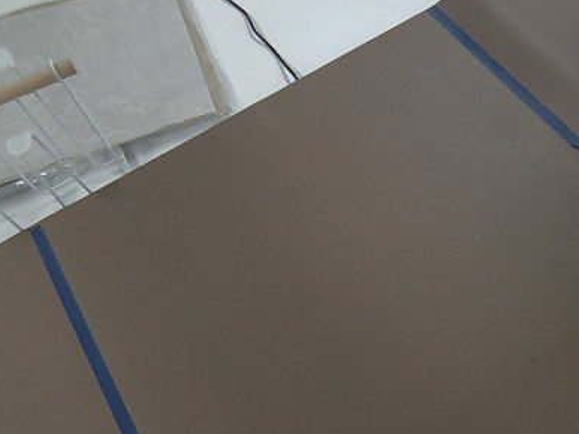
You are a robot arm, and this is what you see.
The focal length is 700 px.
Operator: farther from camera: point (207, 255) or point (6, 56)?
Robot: point (6, 56)
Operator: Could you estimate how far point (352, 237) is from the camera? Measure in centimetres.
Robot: 53.6 centimeters
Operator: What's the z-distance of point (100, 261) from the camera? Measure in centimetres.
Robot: 56.7 centimeters
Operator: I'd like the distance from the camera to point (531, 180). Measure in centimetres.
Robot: 53.3 centimeters
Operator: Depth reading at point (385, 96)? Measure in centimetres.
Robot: 60.3 centimeters
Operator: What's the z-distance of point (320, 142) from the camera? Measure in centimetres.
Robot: 58.9 centimeters
